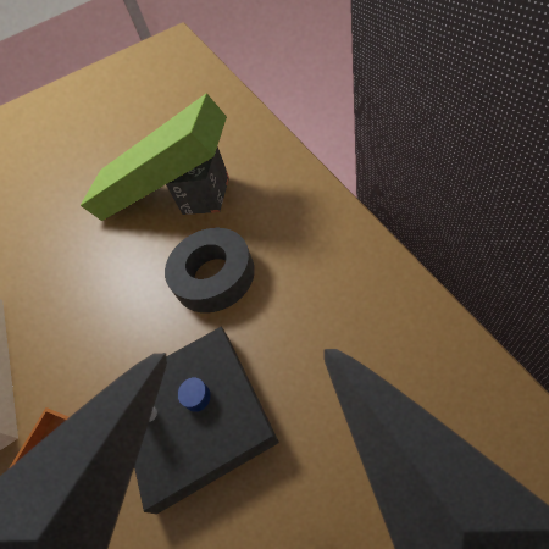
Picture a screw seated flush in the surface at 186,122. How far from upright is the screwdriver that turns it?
Around 24°.
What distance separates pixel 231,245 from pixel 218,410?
Around 11.7 centimetres.
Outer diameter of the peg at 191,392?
Around 1.6 centimetres.
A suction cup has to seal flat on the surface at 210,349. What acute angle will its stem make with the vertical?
Around 0°.
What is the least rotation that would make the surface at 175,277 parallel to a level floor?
Around 0°.
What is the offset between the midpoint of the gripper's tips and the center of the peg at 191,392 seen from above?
Around 4.1 centimetres.
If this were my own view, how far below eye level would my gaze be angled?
Around 54°.
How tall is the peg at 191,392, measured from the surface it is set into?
Around 1.0 centimetres.
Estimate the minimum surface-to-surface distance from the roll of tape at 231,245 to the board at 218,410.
Around 2.2 centimetres.
